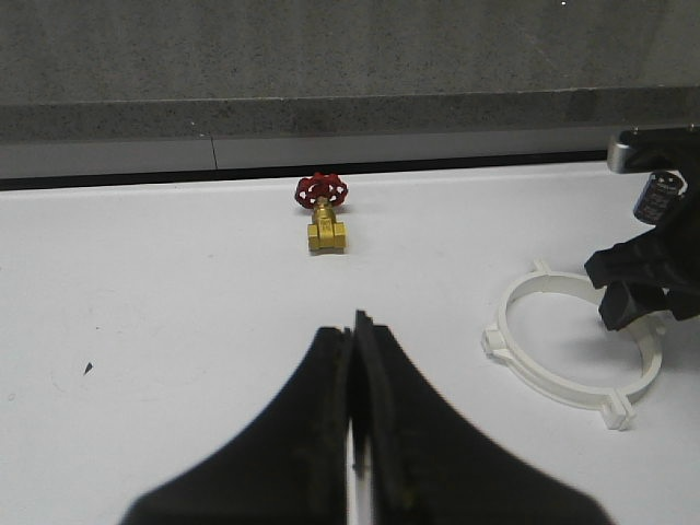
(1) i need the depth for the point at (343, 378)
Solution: Measured from the camera, the point at (343, 378) is 0.098 m away.
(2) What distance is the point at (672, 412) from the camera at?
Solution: The distance between the camera and the point at (672, 412) comes out to 0.382 m.
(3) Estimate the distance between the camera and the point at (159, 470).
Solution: The z-distance from the camera to the point at (159, 470) is 0.345 m.
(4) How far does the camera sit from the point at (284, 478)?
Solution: In this image, the depth of the point at (284, 478) is roughly 0.064 m.
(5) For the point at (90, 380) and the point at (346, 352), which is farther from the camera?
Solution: Between the point at (346, 352) and the point at (90, 380), the one that lies farther from the camera is the point at (90, 380).
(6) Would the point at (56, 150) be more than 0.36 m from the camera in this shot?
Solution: Yes
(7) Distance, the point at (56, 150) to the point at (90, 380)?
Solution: The distance separating the point at (56, 150) and the point at (90, 380) is roughly 0.260 m.
